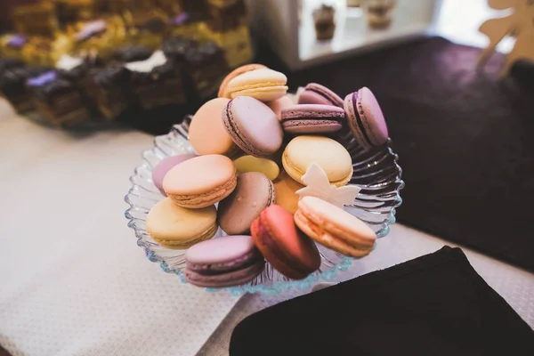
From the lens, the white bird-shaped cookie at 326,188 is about 286 mm away.
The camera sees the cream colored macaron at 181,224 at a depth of 290 mm.
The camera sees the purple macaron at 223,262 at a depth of 259 mm.
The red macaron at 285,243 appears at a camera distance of 257 mm.
